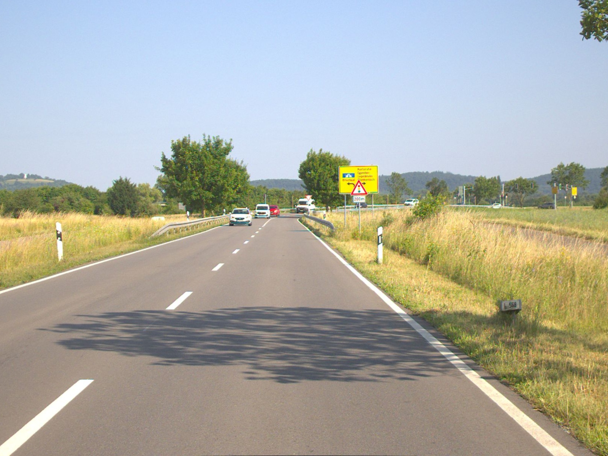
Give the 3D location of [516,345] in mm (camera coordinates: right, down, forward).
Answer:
(2305, 1259, 14104)

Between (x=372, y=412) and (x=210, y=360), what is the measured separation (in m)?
3.57

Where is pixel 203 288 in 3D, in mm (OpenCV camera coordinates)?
(-1890, 1132, 24433)

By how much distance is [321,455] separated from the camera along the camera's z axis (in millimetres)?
8085

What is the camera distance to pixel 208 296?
72.9ft

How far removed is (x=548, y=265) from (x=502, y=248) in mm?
2900

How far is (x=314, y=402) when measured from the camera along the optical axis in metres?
10.2

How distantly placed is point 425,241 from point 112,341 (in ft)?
98.2

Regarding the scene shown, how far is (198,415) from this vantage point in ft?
31.7

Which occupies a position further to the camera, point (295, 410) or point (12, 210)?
point (12, 210)

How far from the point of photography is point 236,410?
32.1ft

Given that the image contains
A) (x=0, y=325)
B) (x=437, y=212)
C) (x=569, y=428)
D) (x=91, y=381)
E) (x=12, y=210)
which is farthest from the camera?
(x=12, y=210)

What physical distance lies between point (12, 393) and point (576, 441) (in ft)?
15.2

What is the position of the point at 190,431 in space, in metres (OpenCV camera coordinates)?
(-0.77, 1.37, 8.83)

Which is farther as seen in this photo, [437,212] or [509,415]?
[437,212]

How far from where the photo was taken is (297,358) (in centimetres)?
1323

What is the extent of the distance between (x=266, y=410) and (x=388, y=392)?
142cm

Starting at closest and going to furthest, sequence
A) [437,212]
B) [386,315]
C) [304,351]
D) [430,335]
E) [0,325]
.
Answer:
[304,351] < [430,335] < [0,325] < [386,315] < [437,212]

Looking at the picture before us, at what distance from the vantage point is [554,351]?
14106mm

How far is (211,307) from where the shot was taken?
64.2 feet

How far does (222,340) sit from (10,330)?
2956 millimetres

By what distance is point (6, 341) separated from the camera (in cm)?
1486

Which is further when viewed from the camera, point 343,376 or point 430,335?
point 430,335
